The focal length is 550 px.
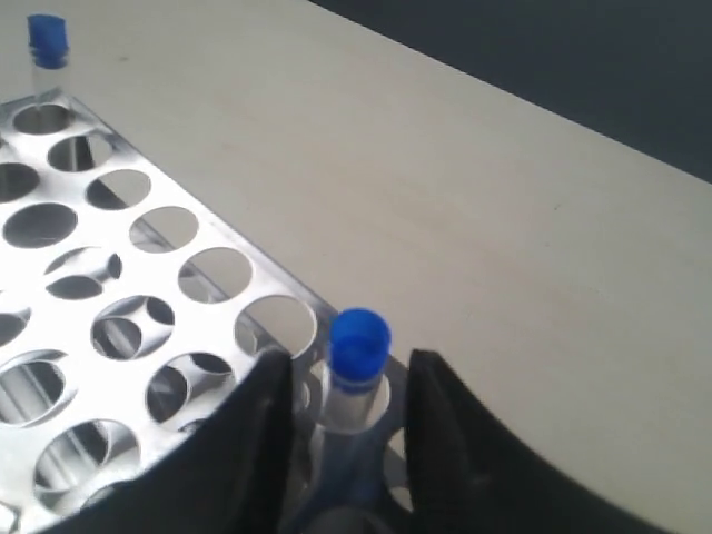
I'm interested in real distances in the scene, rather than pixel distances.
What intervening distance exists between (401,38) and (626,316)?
1.106 feet

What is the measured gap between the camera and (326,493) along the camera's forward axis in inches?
4.64

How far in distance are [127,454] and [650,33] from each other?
39.3 cm

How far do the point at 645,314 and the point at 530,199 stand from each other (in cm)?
9.4

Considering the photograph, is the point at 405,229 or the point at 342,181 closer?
the point at 405,229

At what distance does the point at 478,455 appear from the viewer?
0.078 metres

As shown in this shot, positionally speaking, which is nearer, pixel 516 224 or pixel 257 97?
pixel 516 224

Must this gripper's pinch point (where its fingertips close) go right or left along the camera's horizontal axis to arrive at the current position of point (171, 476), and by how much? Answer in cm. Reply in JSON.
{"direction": "left", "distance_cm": 2.3}

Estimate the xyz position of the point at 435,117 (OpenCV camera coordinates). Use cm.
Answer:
(5.8, -9.2, 39.6)

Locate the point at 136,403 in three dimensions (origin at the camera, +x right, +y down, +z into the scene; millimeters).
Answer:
(-51, 37, 129)

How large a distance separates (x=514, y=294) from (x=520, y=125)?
168 millimetres

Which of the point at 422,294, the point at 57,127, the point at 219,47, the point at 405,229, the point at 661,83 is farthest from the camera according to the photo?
the point at 219,47

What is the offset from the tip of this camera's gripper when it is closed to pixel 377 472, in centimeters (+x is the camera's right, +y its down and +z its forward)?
(0.6, 1.8, 0.1)

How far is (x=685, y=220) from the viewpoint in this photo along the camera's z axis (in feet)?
1.081

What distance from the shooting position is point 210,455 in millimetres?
76

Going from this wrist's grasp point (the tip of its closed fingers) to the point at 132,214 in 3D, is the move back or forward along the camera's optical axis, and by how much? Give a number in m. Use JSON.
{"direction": "forward", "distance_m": 0.054}

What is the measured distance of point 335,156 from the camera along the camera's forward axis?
35.2 centimetres

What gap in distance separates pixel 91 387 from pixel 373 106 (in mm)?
311

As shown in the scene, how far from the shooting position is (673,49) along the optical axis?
361 millimetres

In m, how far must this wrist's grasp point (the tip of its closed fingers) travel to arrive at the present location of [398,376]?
0.020

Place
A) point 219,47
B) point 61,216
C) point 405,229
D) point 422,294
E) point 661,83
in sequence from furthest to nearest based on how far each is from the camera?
point 219,47, point 661,83, point 405,229, point 422,294, point 61,216

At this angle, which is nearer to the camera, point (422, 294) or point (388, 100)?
point (422, 294)

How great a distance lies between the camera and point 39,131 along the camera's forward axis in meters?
0.204

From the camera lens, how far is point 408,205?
0.322m

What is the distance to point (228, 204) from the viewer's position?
311 millimetres

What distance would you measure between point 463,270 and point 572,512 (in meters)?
0.226

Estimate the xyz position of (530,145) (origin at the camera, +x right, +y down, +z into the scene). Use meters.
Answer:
(0.121, -0.068, 0.378)
